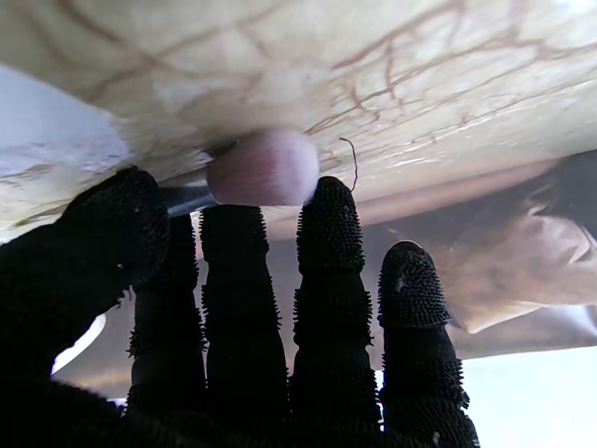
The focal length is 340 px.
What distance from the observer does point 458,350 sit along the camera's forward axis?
427 millimetres

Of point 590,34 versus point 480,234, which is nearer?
point 590,34

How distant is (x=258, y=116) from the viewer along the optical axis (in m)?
0.070

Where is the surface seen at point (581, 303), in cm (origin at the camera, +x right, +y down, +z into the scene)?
(31.9, 9.1, 41.5)

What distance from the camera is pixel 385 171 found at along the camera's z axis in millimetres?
208

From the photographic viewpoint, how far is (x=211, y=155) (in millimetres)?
91

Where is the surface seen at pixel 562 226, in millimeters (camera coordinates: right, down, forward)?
(307, 4, 431)

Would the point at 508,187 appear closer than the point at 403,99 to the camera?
No

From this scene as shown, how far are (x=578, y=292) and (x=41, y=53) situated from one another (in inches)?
20.65

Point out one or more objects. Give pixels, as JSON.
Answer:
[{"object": "makeup brush", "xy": [264, 167]}]

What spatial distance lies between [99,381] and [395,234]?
50.1 cm

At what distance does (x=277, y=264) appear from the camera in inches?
18.97

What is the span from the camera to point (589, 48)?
0.079 meters

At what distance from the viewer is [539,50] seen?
71 mm

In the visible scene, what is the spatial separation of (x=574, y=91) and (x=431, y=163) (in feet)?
0.337

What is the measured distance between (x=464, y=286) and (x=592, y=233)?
150 mm

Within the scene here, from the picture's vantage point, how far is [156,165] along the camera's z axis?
0.087 m

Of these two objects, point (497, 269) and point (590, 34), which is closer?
point (590, 34)
